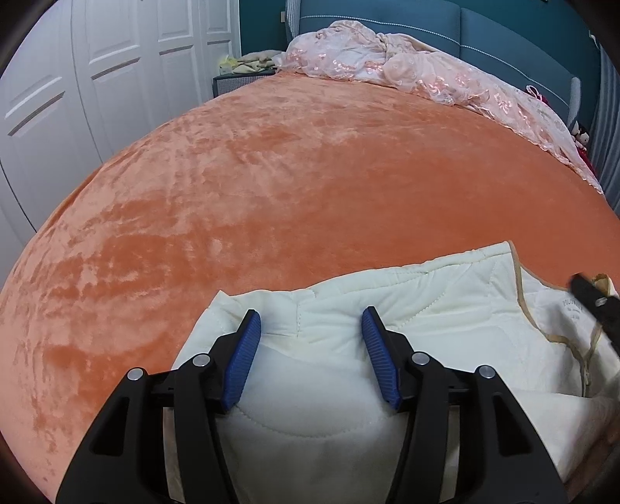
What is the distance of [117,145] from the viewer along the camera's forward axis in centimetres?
68.2

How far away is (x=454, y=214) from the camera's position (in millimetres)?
190

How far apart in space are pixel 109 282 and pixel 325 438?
0.170 m

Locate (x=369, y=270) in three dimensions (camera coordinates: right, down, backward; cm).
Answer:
(3.6, 1.1, -14.2)

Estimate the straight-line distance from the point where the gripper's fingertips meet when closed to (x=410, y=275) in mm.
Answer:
65

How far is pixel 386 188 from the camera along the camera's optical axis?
21.0 centimetres

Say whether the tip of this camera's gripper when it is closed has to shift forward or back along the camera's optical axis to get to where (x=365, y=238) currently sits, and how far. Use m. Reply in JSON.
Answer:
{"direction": "forward", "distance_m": 0.035}

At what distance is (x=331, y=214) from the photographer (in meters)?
0.181

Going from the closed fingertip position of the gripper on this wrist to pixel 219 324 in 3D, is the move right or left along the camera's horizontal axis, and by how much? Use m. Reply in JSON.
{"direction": "left", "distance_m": 0.046}

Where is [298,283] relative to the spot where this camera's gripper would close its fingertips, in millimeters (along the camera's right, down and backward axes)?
(-6, -17, -9)

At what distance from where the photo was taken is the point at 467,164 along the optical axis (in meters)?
0.271

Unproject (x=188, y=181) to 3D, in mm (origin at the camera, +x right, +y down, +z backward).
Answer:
(-121, -72, -211)

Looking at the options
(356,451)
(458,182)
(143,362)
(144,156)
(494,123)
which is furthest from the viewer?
(494,123)

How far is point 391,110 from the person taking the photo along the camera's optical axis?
1.392 ft

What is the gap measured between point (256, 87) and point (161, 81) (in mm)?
703

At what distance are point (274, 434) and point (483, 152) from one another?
48.3 cm

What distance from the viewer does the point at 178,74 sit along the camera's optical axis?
83.1 cm

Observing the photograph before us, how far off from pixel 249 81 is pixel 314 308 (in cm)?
138.8

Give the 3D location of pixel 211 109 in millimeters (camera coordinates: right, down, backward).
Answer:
(-201, -293, -397)

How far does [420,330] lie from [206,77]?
157.4cm

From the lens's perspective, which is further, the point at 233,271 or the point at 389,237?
the point at 389,237

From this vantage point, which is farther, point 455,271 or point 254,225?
point 254,225

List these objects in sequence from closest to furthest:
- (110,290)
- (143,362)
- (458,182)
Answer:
(143,362) → (110,290) → (458,182)

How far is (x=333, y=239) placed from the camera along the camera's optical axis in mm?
164

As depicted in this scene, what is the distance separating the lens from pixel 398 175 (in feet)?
0.747

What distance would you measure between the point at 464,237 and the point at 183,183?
0.869 feet

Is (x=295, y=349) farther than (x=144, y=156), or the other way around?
(x=144, y=156)
